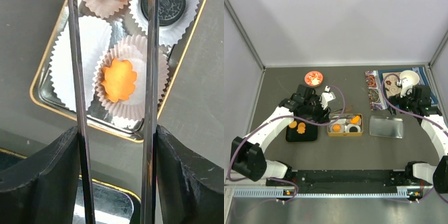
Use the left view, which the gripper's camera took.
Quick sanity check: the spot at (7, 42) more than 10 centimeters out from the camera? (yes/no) Yes.
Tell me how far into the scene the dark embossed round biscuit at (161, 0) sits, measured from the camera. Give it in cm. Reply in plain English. Estimated at 25.4 centimeters.
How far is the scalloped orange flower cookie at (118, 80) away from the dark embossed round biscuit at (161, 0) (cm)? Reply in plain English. My estimate is 9.2 centimeters.
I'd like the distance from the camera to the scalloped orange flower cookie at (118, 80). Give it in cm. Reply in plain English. I'd say 25.4 centimeters.
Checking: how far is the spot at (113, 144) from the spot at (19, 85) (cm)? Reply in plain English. Straight line: 11.7 centimeters.
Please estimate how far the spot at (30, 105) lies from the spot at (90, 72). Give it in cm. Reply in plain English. I get 7.3 centimeters.
